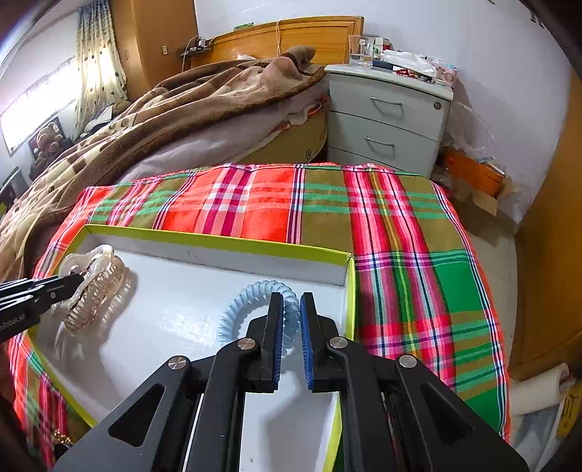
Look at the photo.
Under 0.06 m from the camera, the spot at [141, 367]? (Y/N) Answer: N.
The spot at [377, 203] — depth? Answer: The camera is 0.198 m from the spot at [377, 203].
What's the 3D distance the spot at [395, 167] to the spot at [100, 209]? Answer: Best guess: 0.776 m.
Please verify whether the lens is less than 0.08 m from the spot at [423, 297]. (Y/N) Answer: N.
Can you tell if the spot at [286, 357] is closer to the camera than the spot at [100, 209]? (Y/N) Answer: Y.
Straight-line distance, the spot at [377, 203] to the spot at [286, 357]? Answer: The distance is about 0.155 m.
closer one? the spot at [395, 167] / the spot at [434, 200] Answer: The nearer one is the spot at [434, 200].
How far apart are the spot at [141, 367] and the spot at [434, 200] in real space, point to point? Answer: 0.305 m
